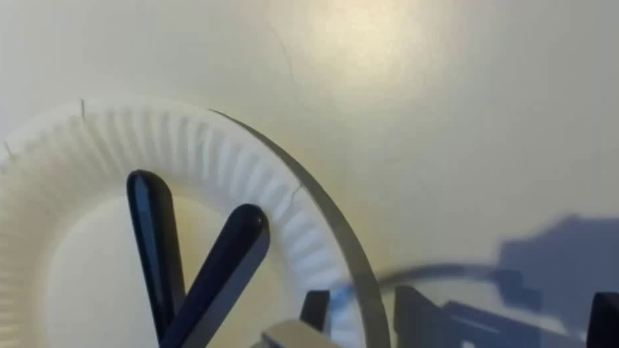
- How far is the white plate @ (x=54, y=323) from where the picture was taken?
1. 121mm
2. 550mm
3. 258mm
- 3
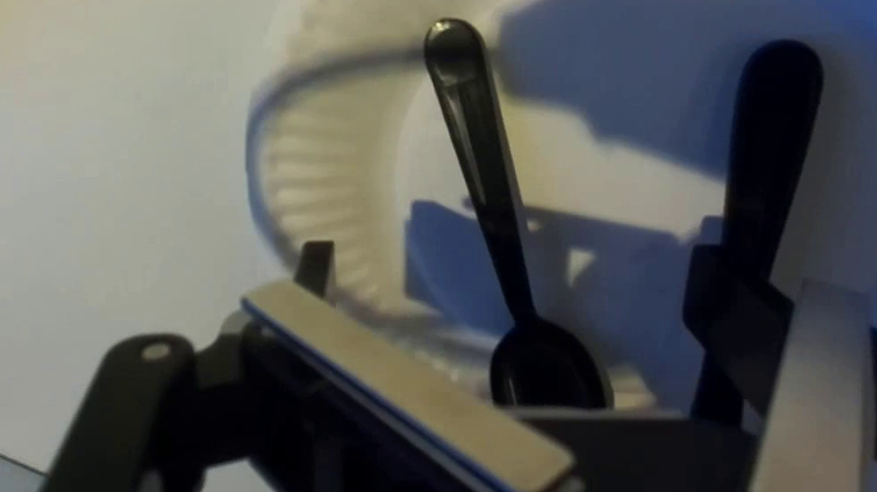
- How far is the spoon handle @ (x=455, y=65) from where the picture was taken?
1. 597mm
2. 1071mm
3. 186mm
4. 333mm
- 3
